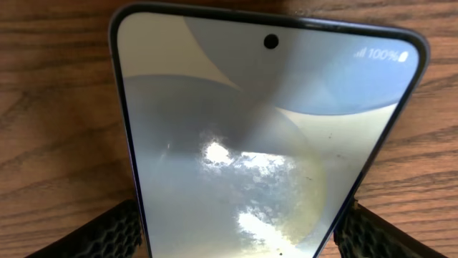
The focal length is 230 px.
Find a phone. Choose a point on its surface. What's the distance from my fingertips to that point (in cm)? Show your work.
Where the fingertips would meet: at (227, 212), depth ≈ 9.5 cm
Phone: at (265, 96), depth ≈ 6.1 cm
Forward = object depth - fingertip depth = 6.1 - 9.5 = -3.4 cm
Right of the fingertips ≈ 1.0 cm
Down from the fingertips ≈ -4.2 cm
Distance = √(forward² + right² + down²) = √((-3.4)² + 1.0² + (-4.2)²) = 5.5 cm
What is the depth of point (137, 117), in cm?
6.6
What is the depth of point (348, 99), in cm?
6.2
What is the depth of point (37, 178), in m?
0.09
